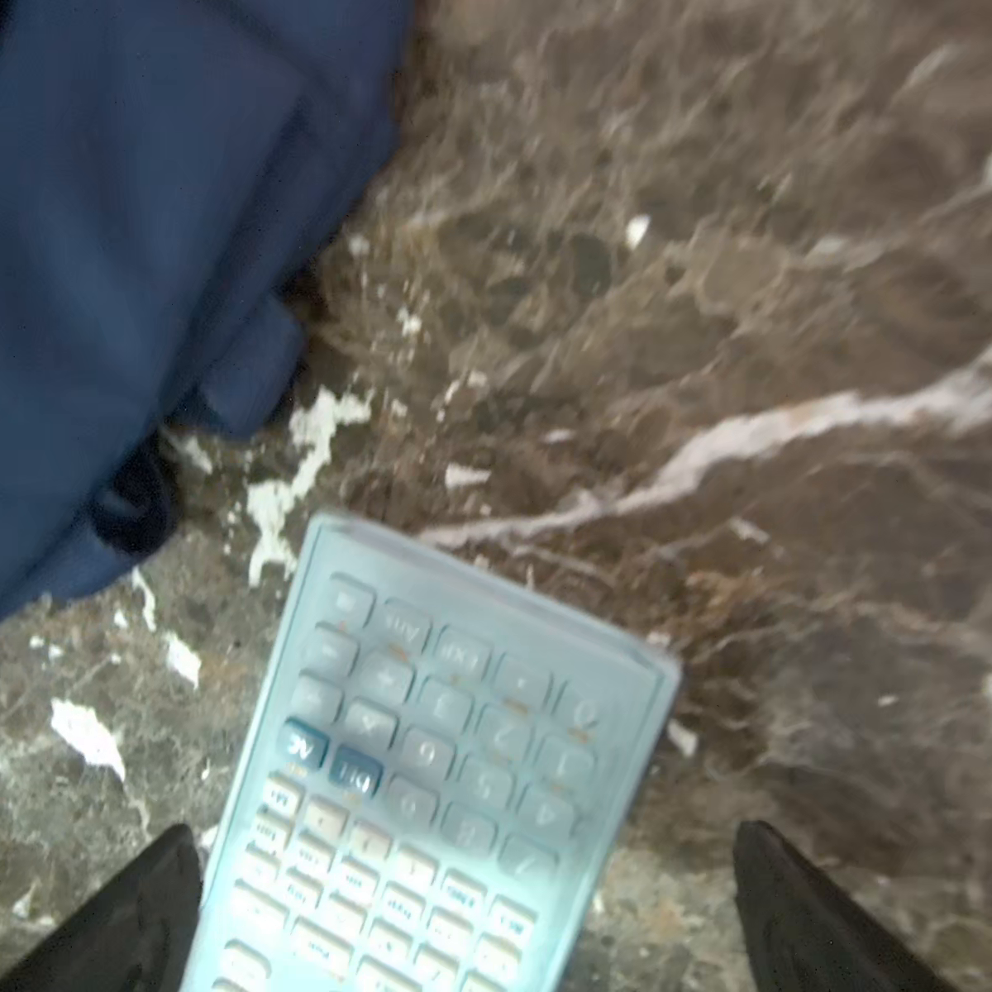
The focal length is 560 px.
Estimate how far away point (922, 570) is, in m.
0.108
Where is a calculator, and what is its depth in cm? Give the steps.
Location: (454, 732)
Edge pixels: (245, 747), (606, 855)
Size in the image = sqrt((606 - 245)^2 + (855 - 747)^2) = 377 px
Real size ≈ 8.1 cm
Distance = focal length * real size / size in the image = 560 * 8.1 / 377 = 12.0 cm
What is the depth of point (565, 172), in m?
0.119
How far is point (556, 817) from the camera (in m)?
0.110
